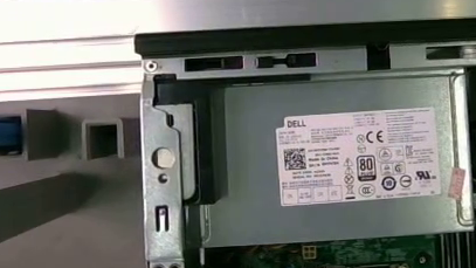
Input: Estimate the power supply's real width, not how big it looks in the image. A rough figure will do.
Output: around 8 centimeters
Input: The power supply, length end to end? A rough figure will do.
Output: around 12 centimeters
